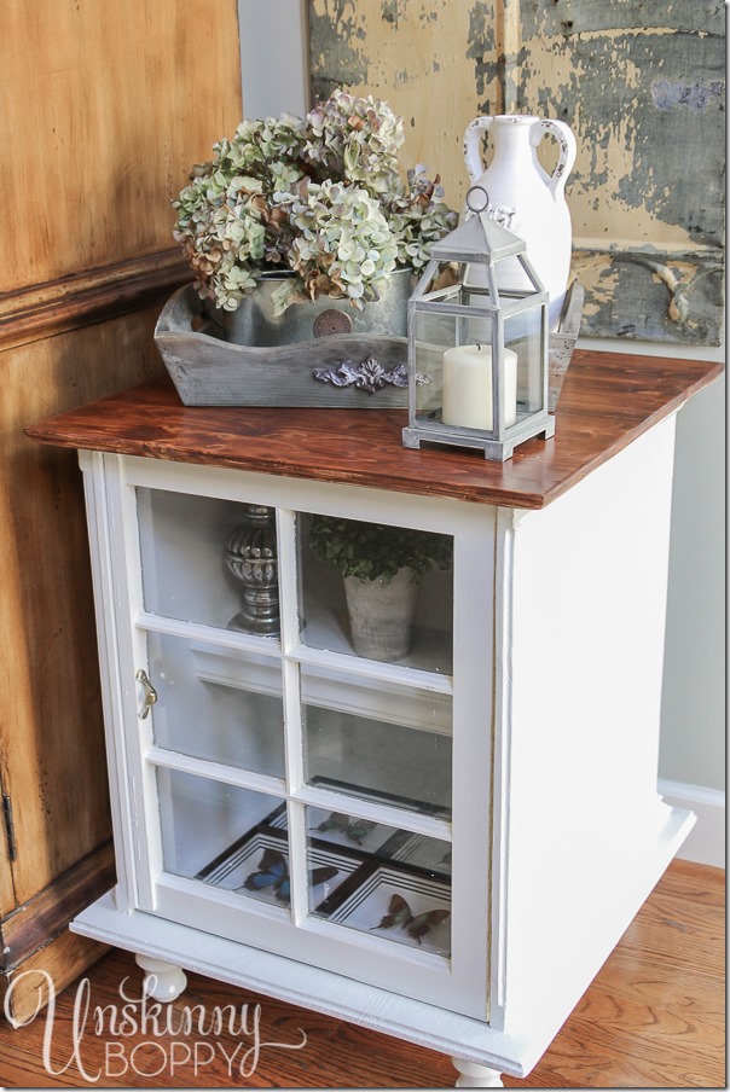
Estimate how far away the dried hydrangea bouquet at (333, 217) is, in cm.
152.1
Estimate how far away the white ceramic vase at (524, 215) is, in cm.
152.4
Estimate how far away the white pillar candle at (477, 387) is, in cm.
134.1
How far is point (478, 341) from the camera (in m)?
1.351
